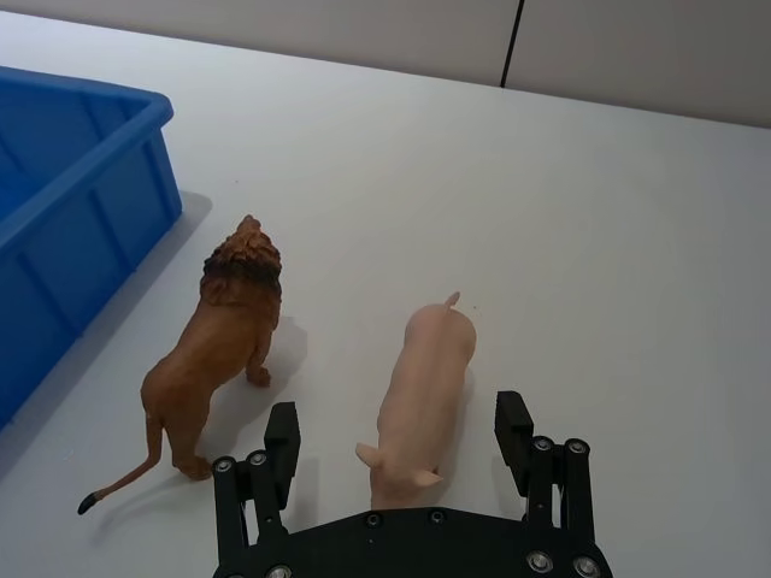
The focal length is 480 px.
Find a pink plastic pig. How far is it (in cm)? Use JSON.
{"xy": [424, 373], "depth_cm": 18.1}
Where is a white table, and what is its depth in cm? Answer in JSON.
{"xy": [601, 241], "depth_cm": 31.7}
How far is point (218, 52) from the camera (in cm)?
47.7
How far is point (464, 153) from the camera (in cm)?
37.7
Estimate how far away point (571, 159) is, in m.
0.385
